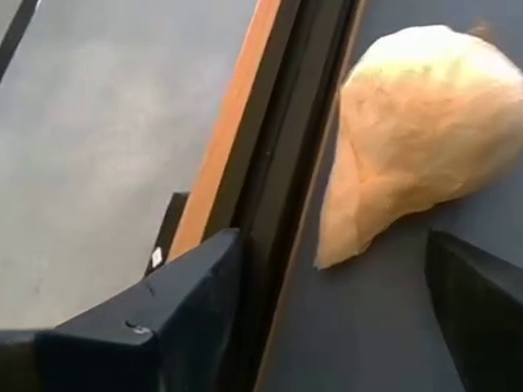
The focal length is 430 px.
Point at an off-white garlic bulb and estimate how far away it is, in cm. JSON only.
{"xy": [437, 101], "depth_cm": 8.1}
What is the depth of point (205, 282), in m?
0.076
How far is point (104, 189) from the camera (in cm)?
111.6
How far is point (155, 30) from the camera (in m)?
1.257
